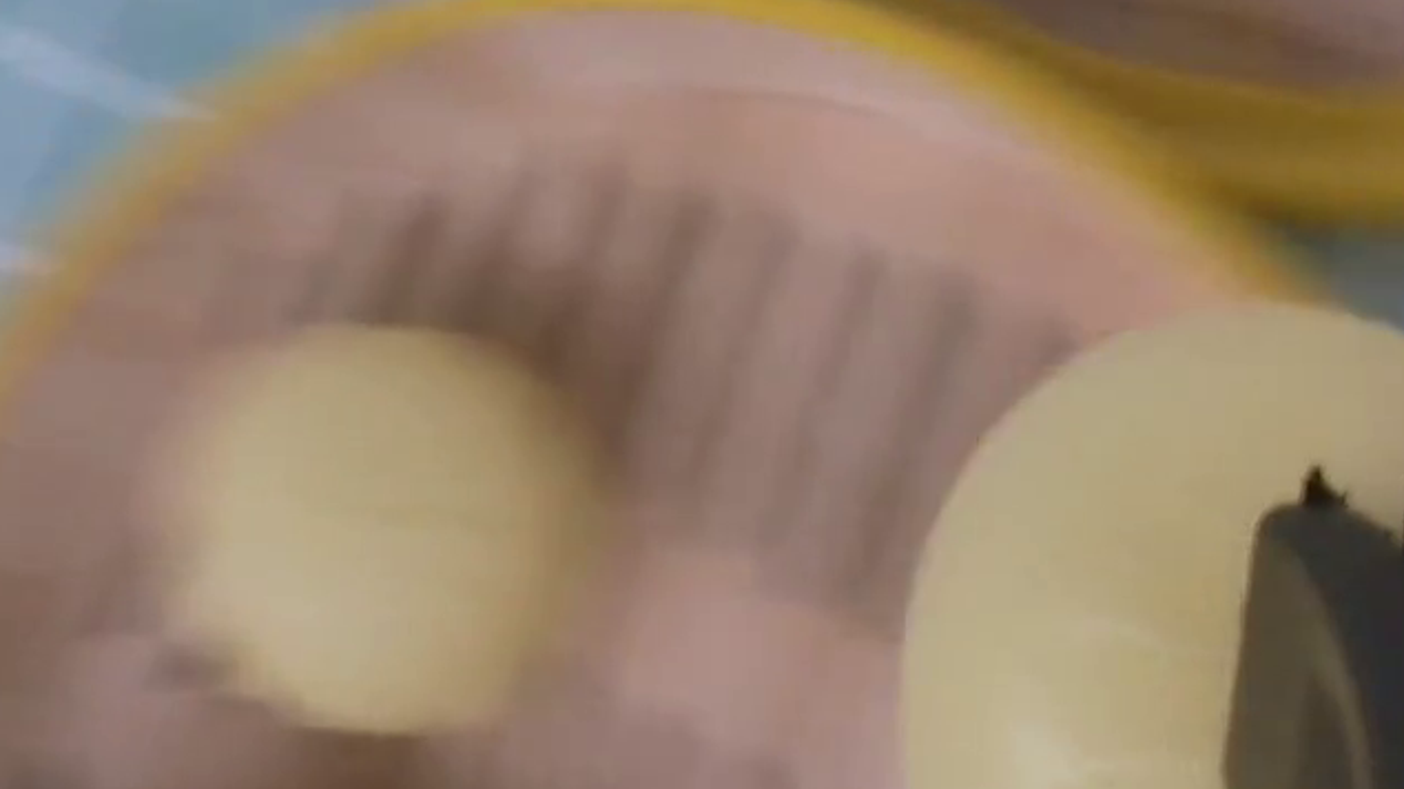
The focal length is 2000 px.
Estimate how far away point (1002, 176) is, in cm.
27.6
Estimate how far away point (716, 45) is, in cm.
28.0
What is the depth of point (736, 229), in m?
0.292
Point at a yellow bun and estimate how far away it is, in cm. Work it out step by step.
Position in the image: (388, 515)
Edges: (180, 510), (592, 551)
Apparent size = sqrt((592 - 180)^2 + (551 - 510)^2) = 414 px
Actual size ≈ 5.7 cm
Distance = focal length * actual size / apparent size = 2000 * 5.7 / 414 = 27.5 cm
